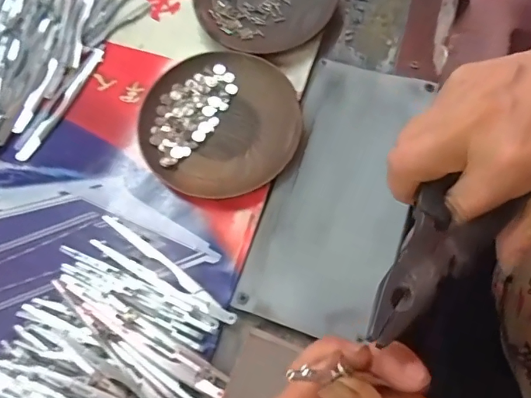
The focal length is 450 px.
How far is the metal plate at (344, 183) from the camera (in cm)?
31.9
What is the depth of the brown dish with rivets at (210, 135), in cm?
33.5
